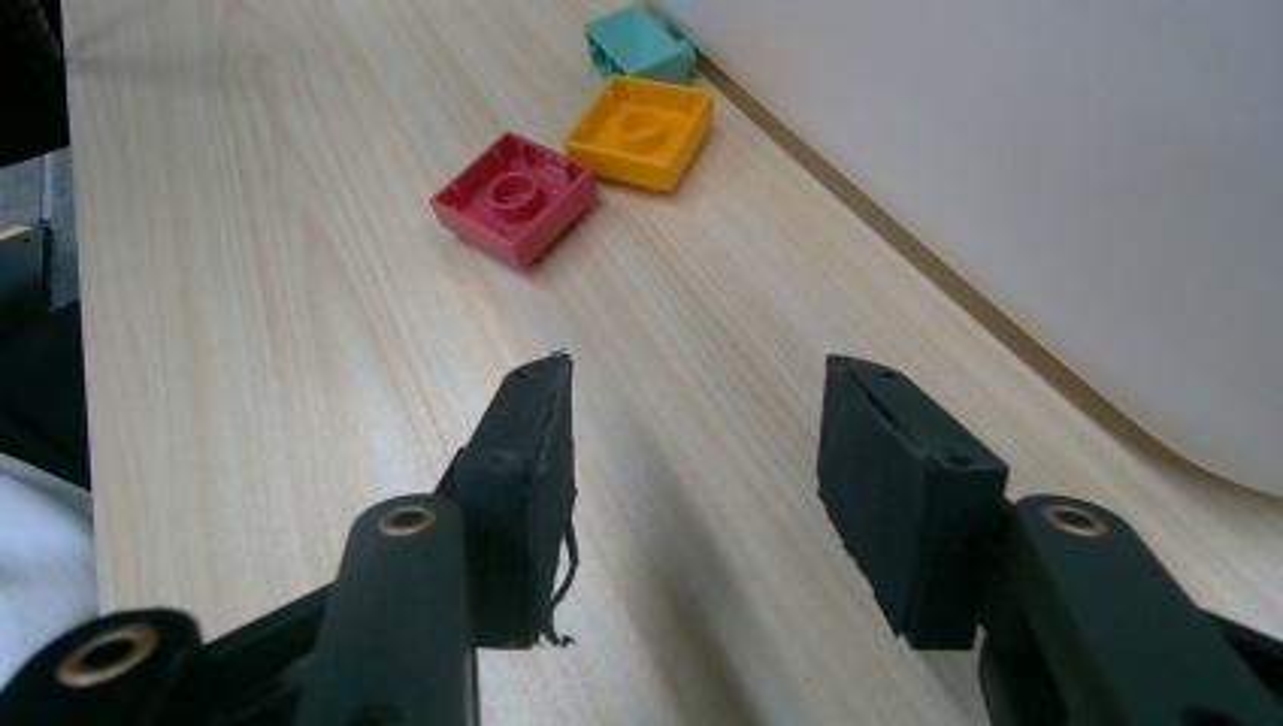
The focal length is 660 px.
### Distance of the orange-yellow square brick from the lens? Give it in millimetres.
Roughly 189 mm.

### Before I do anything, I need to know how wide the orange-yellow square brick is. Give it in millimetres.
Roughly 34 mm.

